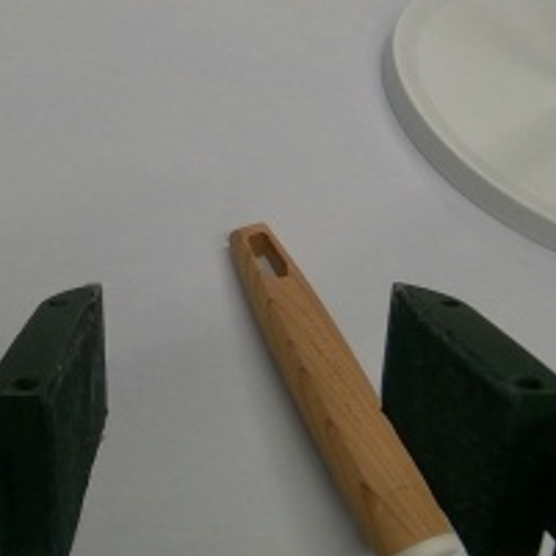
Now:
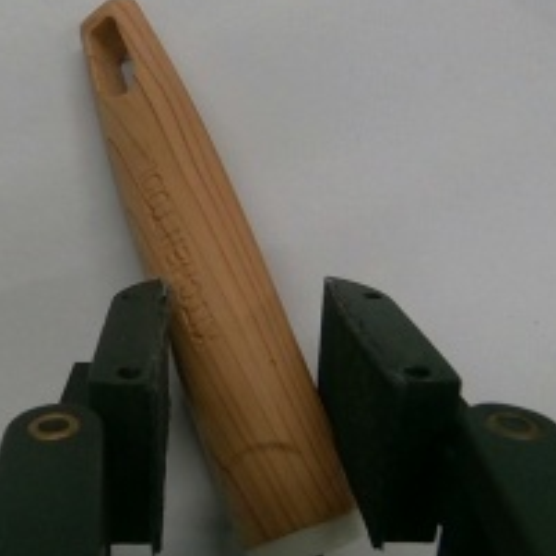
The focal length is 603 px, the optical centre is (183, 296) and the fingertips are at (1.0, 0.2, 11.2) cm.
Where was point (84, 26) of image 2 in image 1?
[237, 234]
